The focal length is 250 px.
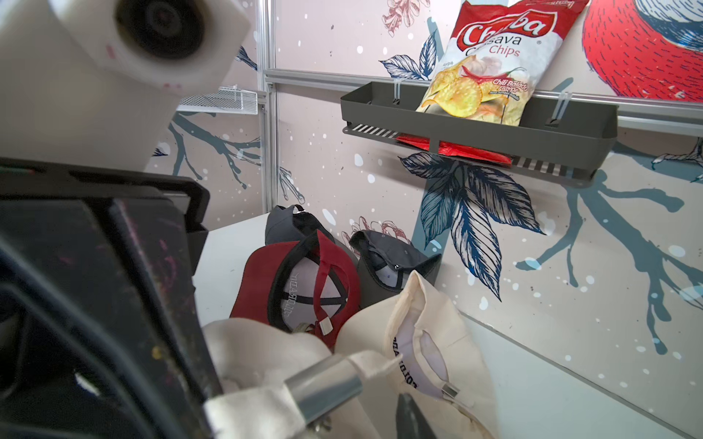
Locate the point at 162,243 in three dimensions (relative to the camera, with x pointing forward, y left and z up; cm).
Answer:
(8.1, 6.2, -0.8)

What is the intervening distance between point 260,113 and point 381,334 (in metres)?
0.724

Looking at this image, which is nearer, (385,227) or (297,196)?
(385,227)

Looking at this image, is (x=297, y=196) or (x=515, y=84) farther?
(x=297, y=196)

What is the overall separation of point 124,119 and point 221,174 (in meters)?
0.770

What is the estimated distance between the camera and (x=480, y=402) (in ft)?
1.164

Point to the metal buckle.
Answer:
[323, 383]

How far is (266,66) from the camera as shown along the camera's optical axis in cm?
74.4

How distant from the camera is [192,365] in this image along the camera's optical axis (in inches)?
2.54

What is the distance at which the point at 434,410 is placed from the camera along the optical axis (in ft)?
1.113

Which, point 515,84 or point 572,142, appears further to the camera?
point 515,84

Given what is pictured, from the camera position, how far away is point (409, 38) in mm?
531

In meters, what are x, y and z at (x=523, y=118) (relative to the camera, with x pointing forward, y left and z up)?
(0.400, -0.277, 0.149)

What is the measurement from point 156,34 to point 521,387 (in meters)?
0.580

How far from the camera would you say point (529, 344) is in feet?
1.715

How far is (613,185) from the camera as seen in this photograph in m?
0.408

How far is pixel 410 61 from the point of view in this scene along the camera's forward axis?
542 millimetres

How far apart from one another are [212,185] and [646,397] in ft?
3.521
